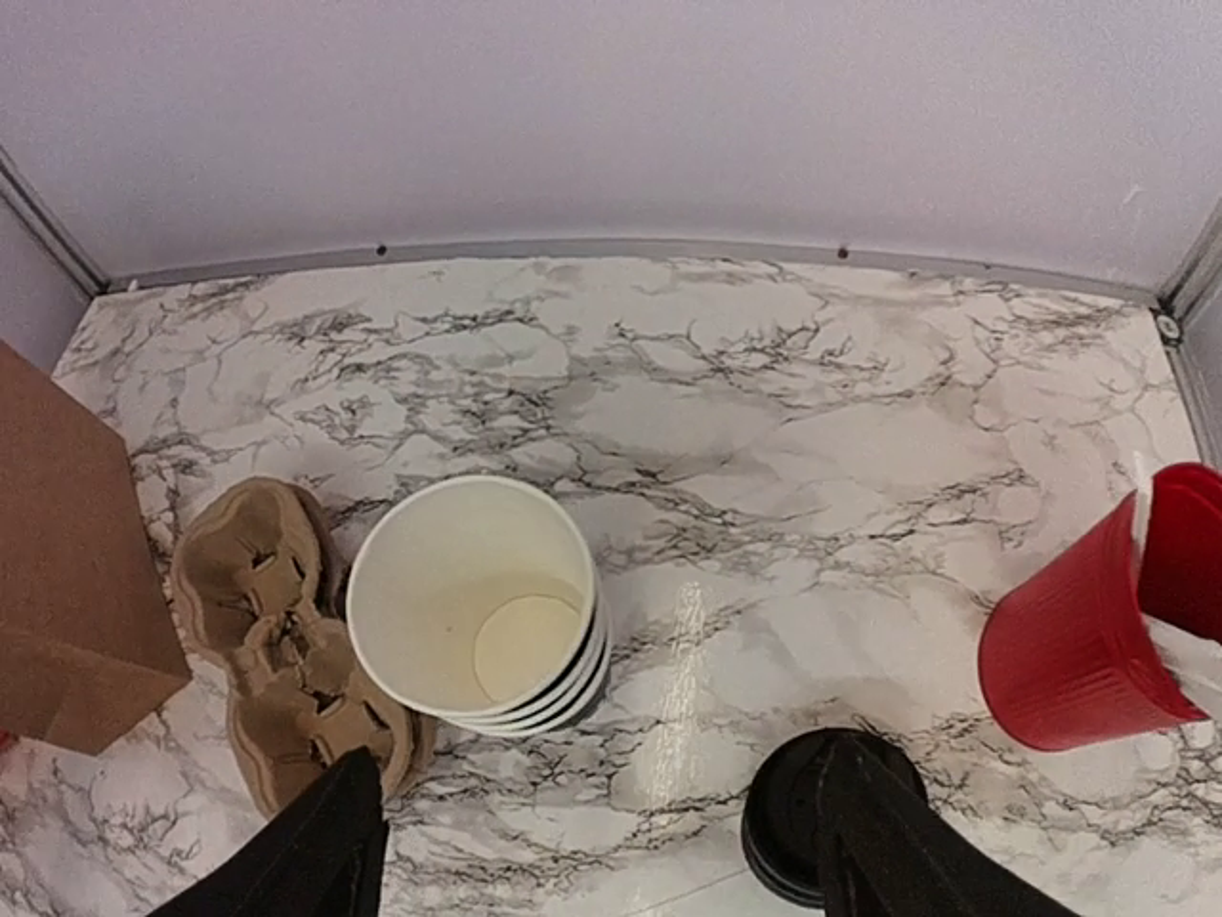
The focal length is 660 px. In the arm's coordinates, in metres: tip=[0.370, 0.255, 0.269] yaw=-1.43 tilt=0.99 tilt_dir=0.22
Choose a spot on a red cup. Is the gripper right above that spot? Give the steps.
Red cup: pixel (1075, 677)
Spot straight below the gripper: (662, 797)
Error right in the image ≈ 0.191 m
Error up in the image ≈ 0.023 m
Image right, in the arm's axes = (cos(yaw), sin(yaw)) = (cos(-1.43), sin(-1.43)) = (0.140, -0.990)
Image up, in the arm's axes = (-sin(yaw), cos(yaw)) = (0.990, 0.140)
Move = error right * image right + error up * image up = 0.191 * (0.140, -0.990) + 0.023 * (0.990, 0.140) = (0.050, -0.186) m
Target = tip + move = (0.370, 0.255) + (0.050, -0.186) = (0.420, 0.069) m
Length of the move = sqrt(0.050^2 + (-0.186)^2) = 0.193 m
Lined up (within 0.02 m)? 0.193 >= 0.02, so no
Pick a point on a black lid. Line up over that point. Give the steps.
Black lid: pixel (783, 797)
Spot straight below the gripper: (662, 797)
Error right in the image ≈ 0.058 m
Error up in the image ≈ -0.005 m
Image right, in the arm's axes = (cos(yaw), sin(yaw)) = (cos(-1.43), sin(-1.43)) = (0.140, -0.990)
Image up, in the arm's axes = (-sin(yaw), cos(yaw)) = (0.990, 0.140)
Move = error right * image right + error up * image up = 0.058 * (0.140, -0.990) + (-0.005) * (0.990, 0.140) = (0.003, -0.058) m
Target = tip + move = (0.370, 0.255) + (0.003, -0.058) = (0.373, 0.197) m
Length of the move = sqrt(0.003^2 + (-0.058)^2) = 0.058 m
Lined up before moving (within 0.02 m)? 0.058 >= 0.02, so no
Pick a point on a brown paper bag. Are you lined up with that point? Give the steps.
Brown paper bag: pixel (90, 654)
Spot straight below the gripper: (662, 797)
Error right in the image ≈ -0.323 m
Error up in the image ≈ 0.050 m
Image right, in the arm's axes = (cos(yaw), sin(yaw)) = (cos(-1.43), sin(-1.43)) = (0.140, -0.990)
Image up, in the arm's axes = (-sin(yaw), cos(yaw)) = (0.990, 0.140)
Move = error right * image right + error up * image up = -0.323 * (0.140, -0.990) + 0.050 * (0.990, 0.140) = (0.004, 0.327) m
Target = tip + move = (0.370, 0.255) + (0.004, 0.327) = (0.374, 0.582) m
Length of the move = sqrt(0.004^2 + 0.327^2) = 0.327 m
Lined up (within 0.02 m)? 0.327 >= 0.02, so no
